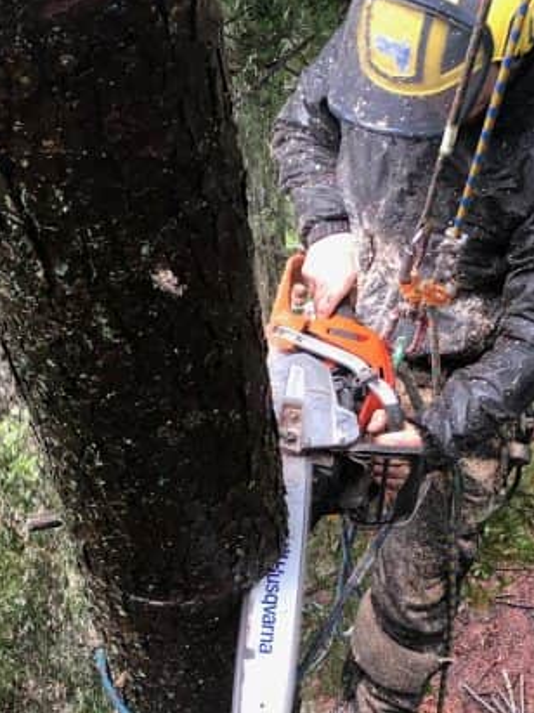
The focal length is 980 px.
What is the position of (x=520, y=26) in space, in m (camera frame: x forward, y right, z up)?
(2.53, 0.63, 0.80)

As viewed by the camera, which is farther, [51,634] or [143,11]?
[51,634]

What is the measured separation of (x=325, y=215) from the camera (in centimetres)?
312

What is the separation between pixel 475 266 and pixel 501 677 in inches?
156

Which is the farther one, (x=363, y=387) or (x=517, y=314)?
(x=517, y=314)

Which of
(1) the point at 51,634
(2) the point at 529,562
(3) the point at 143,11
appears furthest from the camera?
(2) the point at 529,562

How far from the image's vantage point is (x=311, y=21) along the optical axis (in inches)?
199

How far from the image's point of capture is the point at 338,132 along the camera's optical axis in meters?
3.32

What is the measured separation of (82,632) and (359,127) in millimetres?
2092

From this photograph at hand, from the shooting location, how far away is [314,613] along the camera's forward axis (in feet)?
14.2

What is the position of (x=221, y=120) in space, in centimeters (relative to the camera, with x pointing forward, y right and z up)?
(98, -4, 22)

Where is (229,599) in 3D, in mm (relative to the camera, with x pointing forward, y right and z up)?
(1413, -55, -362)

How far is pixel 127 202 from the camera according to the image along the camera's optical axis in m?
0.94

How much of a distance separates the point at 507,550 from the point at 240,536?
3.53 metres

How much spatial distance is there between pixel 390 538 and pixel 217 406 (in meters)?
2.55

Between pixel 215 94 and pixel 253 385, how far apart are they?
380 mm

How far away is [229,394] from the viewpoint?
3.84 ft

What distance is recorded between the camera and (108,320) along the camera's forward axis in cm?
102

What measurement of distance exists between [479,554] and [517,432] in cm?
106

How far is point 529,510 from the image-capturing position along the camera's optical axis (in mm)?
4559

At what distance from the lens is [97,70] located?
0.85 metres

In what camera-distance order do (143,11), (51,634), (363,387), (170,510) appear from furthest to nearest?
(51,634)
(363,387)
(170,510)
(143,11)

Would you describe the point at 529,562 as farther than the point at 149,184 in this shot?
Yes
